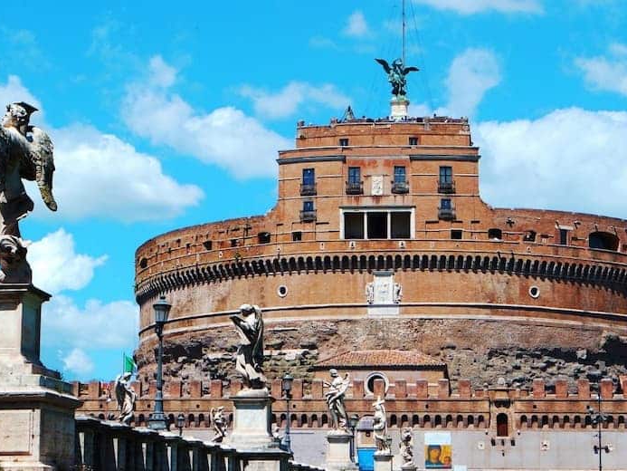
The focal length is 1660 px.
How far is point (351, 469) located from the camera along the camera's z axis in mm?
31590

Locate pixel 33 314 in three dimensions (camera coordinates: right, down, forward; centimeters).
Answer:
(-234, 66, 1387)

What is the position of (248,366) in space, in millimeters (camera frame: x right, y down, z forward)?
(-921, 1848, 23469)

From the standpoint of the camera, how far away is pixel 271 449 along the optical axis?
24.0 m

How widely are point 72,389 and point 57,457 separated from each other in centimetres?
82

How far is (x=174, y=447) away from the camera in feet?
69.2

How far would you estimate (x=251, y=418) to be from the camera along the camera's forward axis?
78.9 ft

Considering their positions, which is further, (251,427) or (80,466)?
(251,427)

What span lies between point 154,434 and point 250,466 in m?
4.22

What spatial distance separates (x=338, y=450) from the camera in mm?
32303

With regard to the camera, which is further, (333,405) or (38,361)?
(333,405)

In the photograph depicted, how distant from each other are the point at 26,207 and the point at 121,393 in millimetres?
16545

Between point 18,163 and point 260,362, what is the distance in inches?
403

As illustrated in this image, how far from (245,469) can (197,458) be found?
78.0 inches

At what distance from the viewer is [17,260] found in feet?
44.9

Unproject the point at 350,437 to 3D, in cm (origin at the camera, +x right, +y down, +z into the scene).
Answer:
(74, 401, 3315)

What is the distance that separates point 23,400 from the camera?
13446 millimetres

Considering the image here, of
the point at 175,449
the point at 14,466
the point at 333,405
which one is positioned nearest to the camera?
the point at 14,466

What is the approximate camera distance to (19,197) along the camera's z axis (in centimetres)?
1397

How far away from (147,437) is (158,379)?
9295 mm

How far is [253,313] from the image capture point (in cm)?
2363

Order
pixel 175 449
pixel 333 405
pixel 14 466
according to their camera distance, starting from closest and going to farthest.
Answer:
pixel 14 466, pixel 175 449, pixel 333 405

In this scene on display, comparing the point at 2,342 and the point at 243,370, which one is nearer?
the point at 2,342
